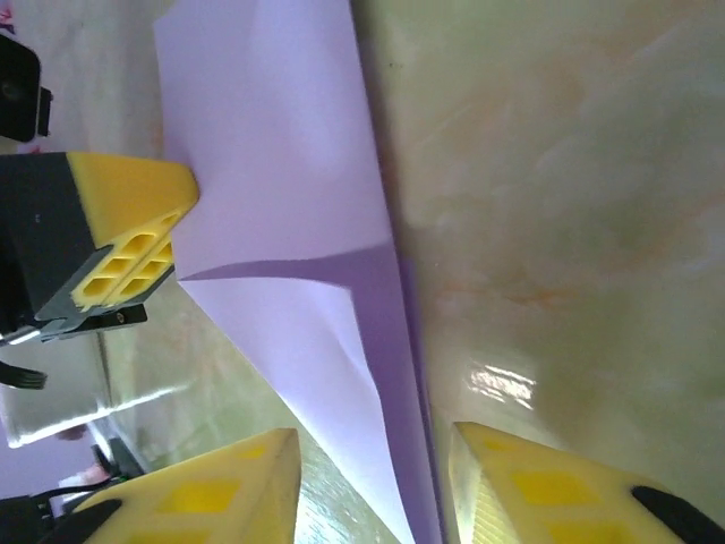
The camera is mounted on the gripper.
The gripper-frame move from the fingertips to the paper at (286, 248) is 2.7 cm to the left, 2.0 cm up and 6.3 cm forward.
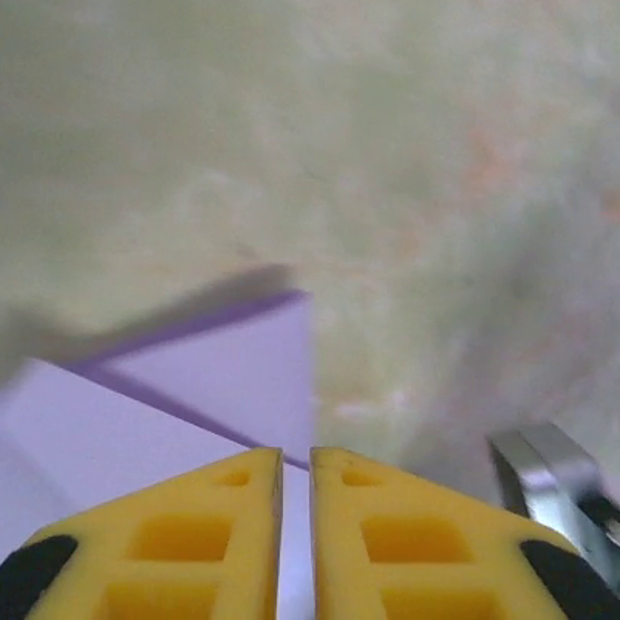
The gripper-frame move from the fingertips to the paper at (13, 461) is 6.0 cm to the left, 2.9 cm down and 2.0 cm forward.
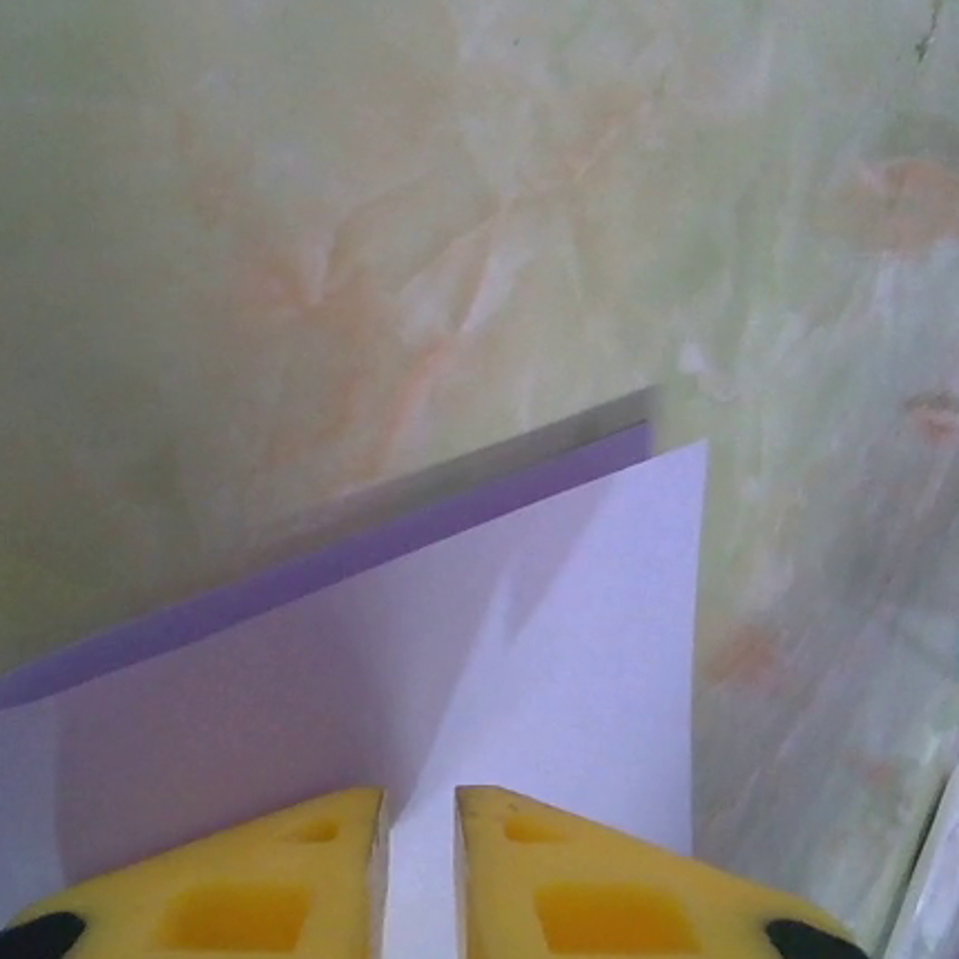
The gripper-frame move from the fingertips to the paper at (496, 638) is 0.9 cm to the right, 0.4 cm up and 1.9 cm forward.
